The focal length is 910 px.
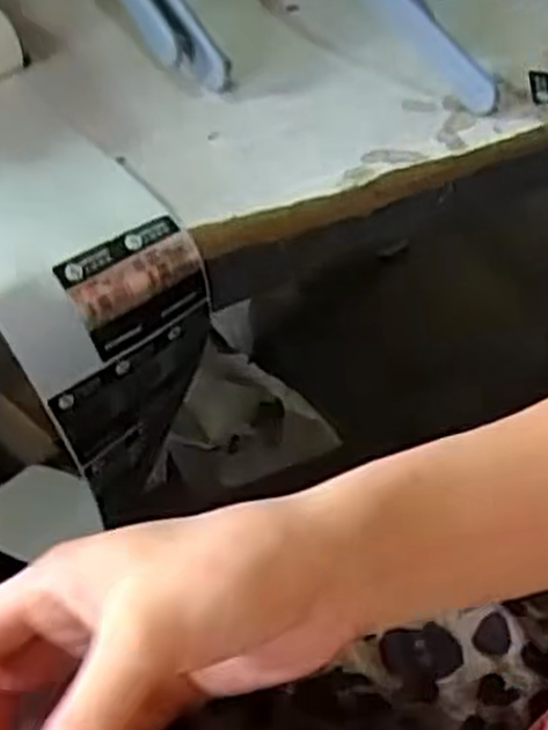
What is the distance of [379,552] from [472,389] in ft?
3.267

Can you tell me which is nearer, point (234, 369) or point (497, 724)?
point (497, 724)

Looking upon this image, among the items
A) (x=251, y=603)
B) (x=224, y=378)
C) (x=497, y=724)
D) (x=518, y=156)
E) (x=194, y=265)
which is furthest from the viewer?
(x=224, y=378)

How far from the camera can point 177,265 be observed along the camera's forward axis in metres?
0.465

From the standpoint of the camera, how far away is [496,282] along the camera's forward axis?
3.866 feet

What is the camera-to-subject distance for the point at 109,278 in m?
0.443

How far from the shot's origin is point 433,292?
115.1 cm

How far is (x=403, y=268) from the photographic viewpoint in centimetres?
111.7

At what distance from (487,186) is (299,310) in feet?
1.970

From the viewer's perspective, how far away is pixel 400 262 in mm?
1106

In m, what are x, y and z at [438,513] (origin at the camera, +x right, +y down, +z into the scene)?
(0.055, 0.049, 0.296)

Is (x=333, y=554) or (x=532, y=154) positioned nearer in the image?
(x=333, y=554)

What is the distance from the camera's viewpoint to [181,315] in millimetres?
473

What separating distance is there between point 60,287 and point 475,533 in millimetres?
235

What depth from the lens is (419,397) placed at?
4.068ft

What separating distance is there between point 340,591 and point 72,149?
0.298 metres

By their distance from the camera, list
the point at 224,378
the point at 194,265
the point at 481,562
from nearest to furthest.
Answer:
the point at 481,562, the point at 194,265, the point at 224,378

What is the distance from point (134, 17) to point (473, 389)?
0.828 meters

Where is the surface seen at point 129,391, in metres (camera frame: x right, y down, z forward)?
(-0.075, 0.015, 0.484)

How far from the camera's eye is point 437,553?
297 mm

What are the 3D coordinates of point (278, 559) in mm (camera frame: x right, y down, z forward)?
(2, 60, 278)

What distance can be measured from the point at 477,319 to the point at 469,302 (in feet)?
0.115

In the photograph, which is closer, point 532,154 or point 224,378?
point 532,154
